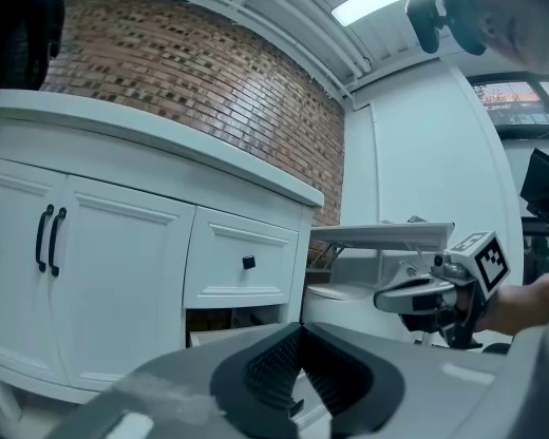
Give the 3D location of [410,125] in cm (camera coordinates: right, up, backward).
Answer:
(106.2, 81.7, -95.0)

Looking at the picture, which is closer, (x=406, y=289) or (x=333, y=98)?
(x=406, y=289)

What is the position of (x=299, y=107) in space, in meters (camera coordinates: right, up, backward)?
(0.175, 0.902, -1.147)

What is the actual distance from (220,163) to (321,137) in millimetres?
1188

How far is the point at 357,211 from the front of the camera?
47.06 inches

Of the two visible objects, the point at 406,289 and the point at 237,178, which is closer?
the point at 406,289

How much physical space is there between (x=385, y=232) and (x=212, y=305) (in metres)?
0.653

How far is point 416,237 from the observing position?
495mm

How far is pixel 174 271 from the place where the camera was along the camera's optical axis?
0.973 feet

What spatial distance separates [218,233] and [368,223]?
1.129 metres

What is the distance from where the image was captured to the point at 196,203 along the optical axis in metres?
0.335

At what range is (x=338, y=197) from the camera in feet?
4.309

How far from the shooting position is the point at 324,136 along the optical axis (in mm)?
1276

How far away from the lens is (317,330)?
8.4 cm

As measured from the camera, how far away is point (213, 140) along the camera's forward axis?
32.5 centimetres

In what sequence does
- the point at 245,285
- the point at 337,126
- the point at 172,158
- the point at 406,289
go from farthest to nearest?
the point at 337,126, the point at 245,285, the point at 172,158, the point at 406,289

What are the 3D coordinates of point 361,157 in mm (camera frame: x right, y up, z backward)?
(753, 569, -1262)

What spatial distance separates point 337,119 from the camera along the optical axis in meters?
1.416

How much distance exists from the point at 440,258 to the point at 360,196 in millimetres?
1160

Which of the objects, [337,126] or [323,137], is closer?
[323,137]

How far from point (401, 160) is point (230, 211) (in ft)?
4.227

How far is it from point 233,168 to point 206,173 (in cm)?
6.2

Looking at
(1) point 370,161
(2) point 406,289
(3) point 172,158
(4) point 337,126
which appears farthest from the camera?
(4) point 337,126
